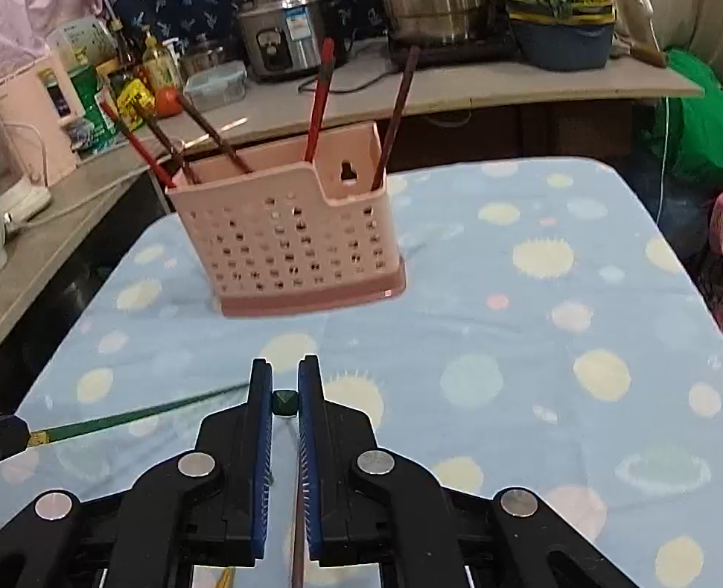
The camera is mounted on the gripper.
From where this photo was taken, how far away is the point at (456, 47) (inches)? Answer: 33.2 inches or so.
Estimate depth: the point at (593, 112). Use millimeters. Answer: Looks like 809 millimeters.
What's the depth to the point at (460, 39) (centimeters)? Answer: Estimated at 84.7 centimeters.
